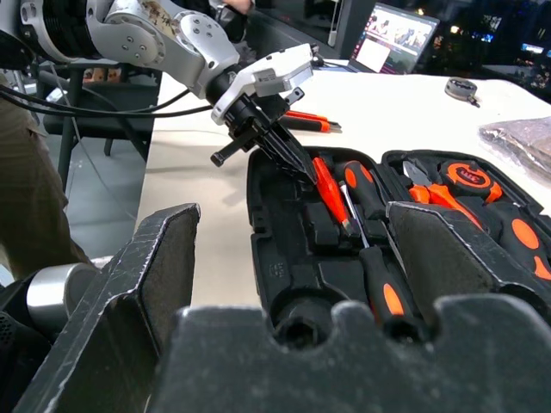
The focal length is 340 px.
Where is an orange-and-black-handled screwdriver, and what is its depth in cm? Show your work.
Position in the image: (466, 178)
Edges: (440, 173), (498, 185)
Size in pixels = sqrt((498 - 440)^2 + (185 - 173)^2) = 59 px
Real size: about 6.4 cm
Depth = focal length * real size / size in pixels = 340 * 6.4 / 59 = 36.9 cm
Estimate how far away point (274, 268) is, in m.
0.261
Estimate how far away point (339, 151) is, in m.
0.384
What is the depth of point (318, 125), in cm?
48.0
